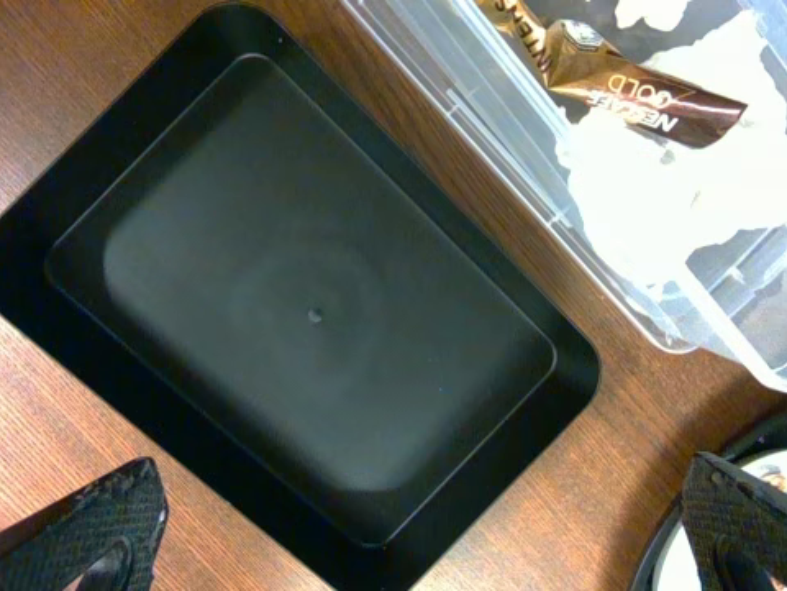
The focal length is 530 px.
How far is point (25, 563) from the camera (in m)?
0.063
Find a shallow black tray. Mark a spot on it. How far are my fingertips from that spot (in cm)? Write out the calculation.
Where the fingertips would meet: pixel (422, 485), depth ≈ 9.5 cm
Shallow black tray: pixel (235, 261), depth ≈ 29.2 cm
Ahead = object depth − fingertip depth = 29.2 − 9.5 = 19.7 cm
Right of the fingertips ≈ -10.5 cm
Down from the fingertips ≈ -5.3 cm
Total distance = √(ahead² + right² + down²) = √(19.7² + (-10.5)² + (-5.3)²) = 22.9 cm
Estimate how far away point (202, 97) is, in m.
0.281
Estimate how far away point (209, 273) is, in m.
0.290
